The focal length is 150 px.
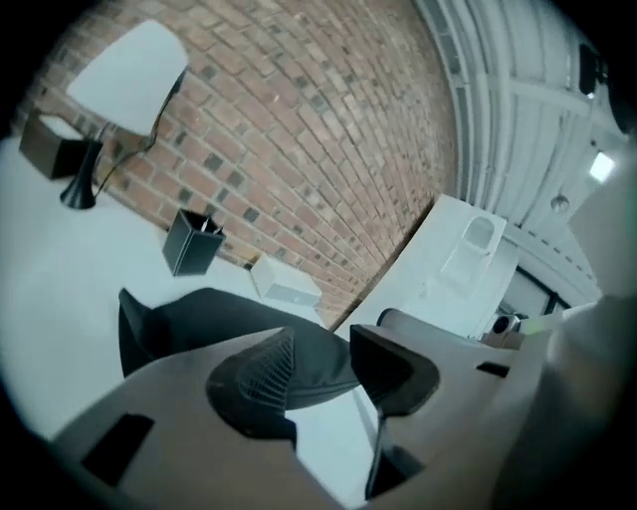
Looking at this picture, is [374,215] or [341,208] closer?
[341,208]

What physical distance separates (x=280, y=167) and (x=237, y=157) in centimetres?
13.0

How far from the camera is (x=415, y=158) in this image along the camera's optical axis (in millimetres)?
718

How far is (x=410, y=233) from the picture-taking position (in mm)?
1117

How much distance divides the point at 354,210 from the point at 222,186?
0.54 metres

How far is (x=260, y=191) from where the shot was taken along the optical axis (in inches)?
16.93

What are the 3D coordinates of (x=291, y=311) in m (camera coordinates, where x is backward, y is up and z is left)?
(-0.483, -0.195, 0.095)

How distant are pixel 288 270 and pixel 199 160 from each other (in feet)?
1.49

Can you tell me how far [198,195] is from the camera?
1.111 ft

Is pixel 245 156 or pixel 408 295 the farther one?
pixel 408 295

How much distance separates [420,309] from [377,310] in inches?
11.33

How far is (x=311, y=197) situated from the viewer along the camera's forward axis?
1.740ft

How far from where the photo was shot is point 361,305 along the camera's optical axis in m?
1.07

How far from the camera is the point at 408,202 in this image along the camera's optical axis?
2.919 feet

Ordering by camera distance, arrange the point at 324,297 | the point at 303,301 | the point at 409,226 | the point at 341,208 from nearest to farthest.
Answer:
the point at 303,301, the point at 341,208, the point at 324,297, the point at 409,226

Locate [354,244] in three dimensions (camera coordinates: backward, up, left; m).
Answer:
(-0.797, 0.048, -0.192)

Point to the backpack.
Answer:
[219,313]

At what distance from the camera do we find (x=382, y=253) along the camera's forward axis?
1.01 m
